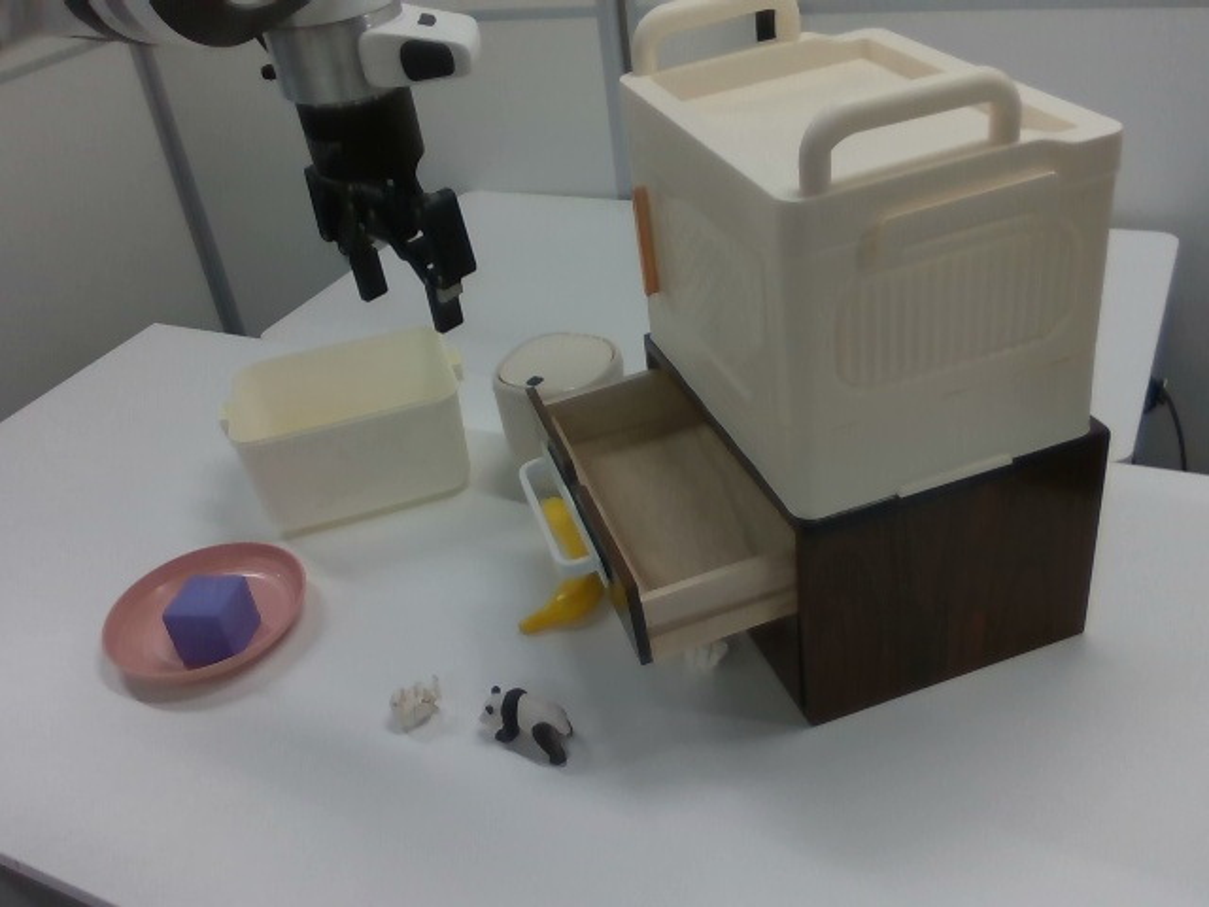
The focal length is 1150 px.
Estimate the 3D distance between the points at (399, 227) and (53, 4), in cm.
23.7
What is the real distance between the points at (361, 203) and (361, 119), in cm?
7.8
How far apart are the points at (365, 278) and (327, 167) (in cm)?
12.3
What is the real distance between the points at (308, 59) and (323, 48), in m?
0.013
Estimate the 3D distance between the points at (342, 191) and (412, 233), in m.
0.062
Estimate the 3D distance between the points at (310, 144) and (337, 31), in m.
0.088
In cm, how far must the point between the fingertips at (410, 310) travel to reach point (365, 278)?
4.7
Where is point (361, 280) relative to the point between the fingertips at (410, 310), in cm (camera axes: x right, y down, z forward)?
-3.9, -2.4, 1.3
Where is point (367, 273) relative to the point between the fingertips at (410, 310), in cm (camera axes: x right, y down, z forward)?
-3.5, -3.0, 1.4
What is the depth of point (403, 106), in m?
0.741
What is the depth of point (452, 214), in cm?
75.4
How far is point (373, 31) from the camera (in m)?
0.694
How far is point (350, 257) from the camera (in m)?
0.849
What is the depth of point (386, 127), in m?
0.735
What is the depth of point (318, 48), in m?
0.692
